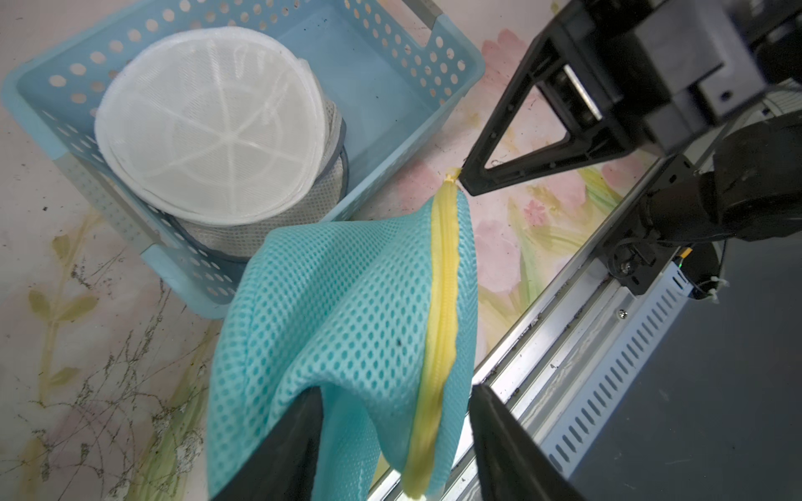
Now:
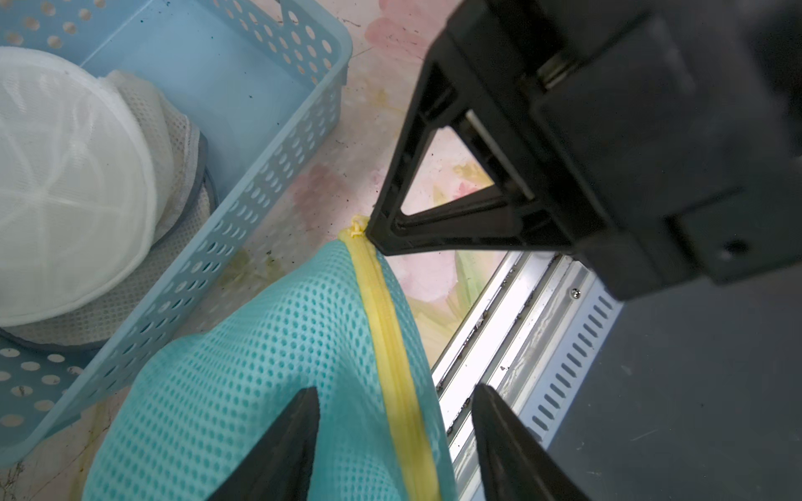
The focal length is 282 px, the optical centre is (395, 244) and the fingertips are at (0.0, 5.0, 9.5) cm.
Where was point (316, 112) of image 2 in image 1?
[446, 113]
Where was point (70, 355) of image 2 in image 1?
[227, 264]
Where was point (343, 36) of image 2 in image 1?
[479, 58]
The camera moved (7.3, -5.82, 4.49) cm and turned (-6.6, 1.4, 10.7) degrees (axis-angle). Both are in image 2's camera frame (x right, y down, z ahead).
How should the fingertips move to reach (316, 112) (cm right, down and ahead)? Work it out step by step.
Same point in image 1: (446, 113)
Lens distortion: small
With the camera's turn undone = (446, 113) rotated by (6.6, -1.4, -10.7) degrees = (412, 65)
Parallax in x = 412 - 316 = 96 px
Pixels from centre = 412 - 395 = 17 px
Depth = (focal length * move right - pixels from centre * move ahead) / parallax = (282 * 7.3 - 17 * 4.49) / 96 = (2058.6 - 76.33) / 96 = 1982.27 / 96 = 20.6 cm
Right of the camera ≈ -5.8 cm
Down from the camera ≈ -9.0 cm
From the fingertips = (right, down, depth) - fingertips = (-5.8, -9.0, 20.6) - (0.0, 5.0, 9.5) = (-5.8, -14.0, 11.1) cm
Between the fingers? no
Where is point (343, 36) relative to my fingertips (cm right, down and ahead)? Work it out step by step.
Same point in image 1: (479, 58)
Lens distortion: small
With the camera's turn undone = (479, 58) rotated by (6.6, -1.4, -10.7) degrees = (437, -5)
Parallax in x = 437 - 343 = 94 px
Pixels from centre = 437 - 395 = 42 px
Depth = (focal length * move right - pixels from centre * move ahead) / parallax = (282 * 7.3 - 42 * 4.49) / 94 = (2058.6 - 188.58) / 94 = 1870.02 / 94 = 19.9 cm
Right of the camera ≈ -3.7 cm
Down from the camera ≈ -13.7 cm
From the fingertips = (right, down, depth) - fingertips = (-3.7, -13.7, 19.9) - (0.0, 5.0, 9.5) = (-3.7, -18.7, 10.4) cm
Between the fingers? no
